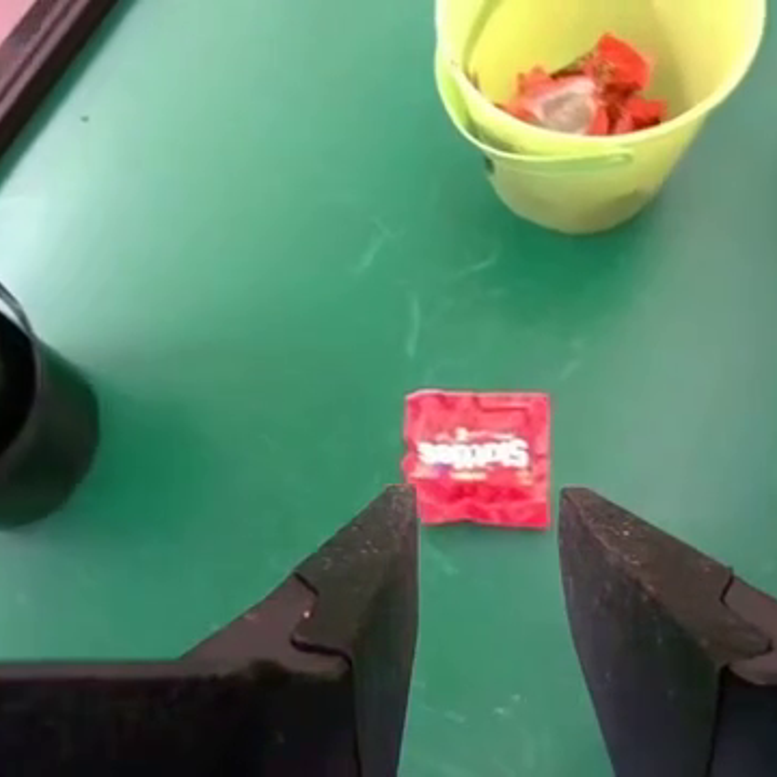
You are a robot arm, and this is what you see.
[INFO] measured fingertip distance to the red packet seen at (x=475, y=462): 0.266 m
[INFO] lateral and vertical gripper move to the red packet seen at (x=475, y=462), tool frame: 0.015 m to the right; 0.107 m down
